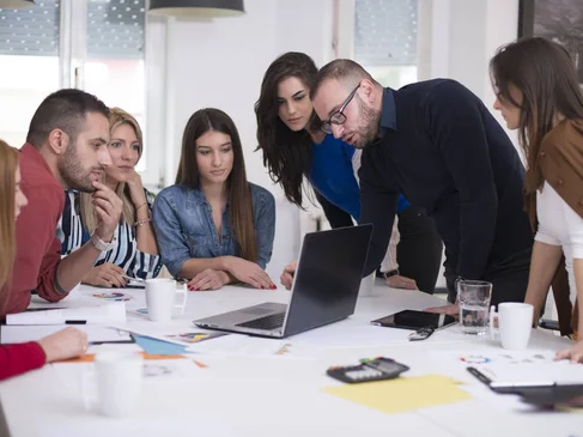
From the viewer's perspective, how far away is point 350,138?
96.7 inches

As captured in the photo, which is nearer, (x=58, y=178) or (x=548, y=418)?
(x=548, y=418)

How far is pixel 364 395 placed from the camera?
4.80 feet

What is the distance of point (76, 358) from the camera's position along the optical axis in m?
1.67

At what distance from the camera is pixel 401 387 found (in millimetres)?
1513

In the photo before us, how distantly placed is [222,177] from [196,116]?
9.7 inches

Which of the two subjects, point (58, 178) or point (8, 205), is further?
point (58, 178)

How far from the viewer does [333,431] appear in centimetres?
128

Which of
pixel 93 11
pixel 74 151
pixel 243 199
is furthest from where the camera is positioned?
pixel 93 11

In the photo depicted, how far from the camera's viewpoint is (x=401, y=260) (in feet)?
10.5

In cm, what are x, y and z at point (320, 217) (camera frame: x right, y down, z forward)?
(15, -1, 450)

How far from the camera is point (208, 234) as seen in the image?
297 cm

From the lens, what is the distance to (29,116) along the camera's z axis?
13.8 ft

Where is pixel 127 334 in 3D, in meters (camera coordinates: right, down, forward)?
(-0.36, 0.26, 1.89)

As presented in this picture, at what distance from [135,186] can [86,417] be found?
1984 millimetres

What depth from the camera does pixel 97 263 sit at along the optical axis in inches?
116

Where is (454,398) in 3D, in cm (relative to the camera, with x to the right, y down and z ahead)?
(28, 31, 145)

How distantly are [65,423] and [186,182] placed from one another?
5.85 ft

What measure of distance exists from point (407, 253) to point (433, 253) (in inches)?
4.4

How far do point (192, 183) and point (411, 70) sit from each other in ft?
7.03

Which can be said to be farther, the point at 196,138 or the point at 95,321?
the point at 196,138

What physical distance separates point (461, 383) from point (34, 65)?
3259 mm

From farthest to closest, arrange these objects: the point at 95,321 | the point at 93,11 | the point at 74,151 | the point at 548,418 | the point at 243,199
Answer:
the point at 93,11
the point at 243,199
the point at 74,151
the point at 95,321
the point at 548,418
